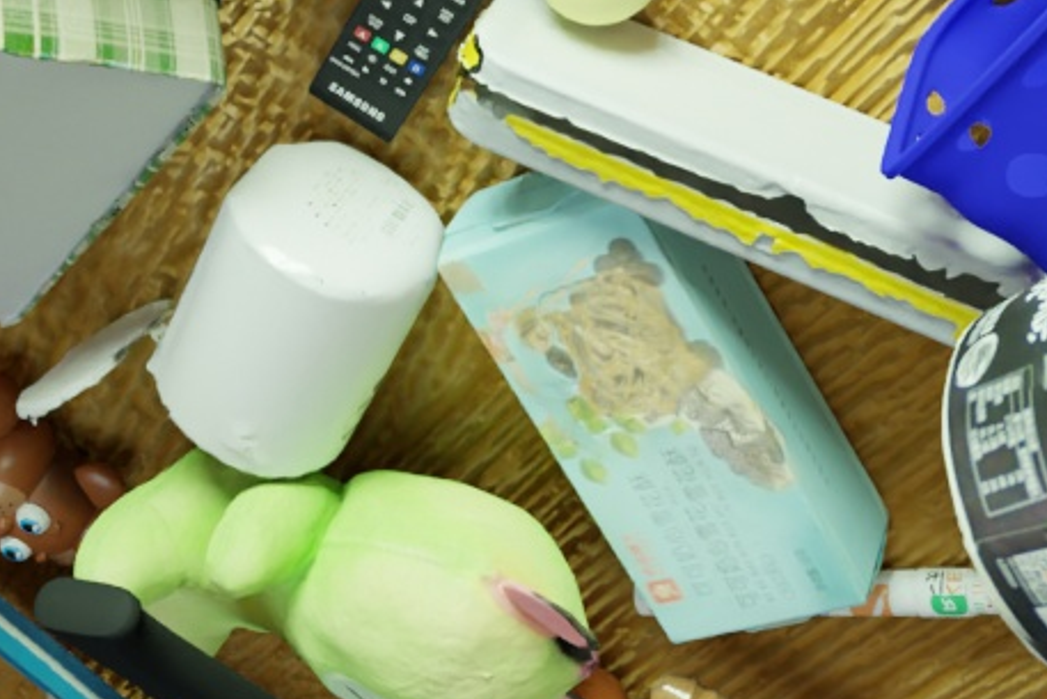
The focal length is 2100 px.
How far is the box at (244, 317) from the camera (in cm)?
74.6
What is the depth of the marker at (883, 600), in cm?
74.2
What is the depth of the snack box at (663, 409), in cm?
70.1
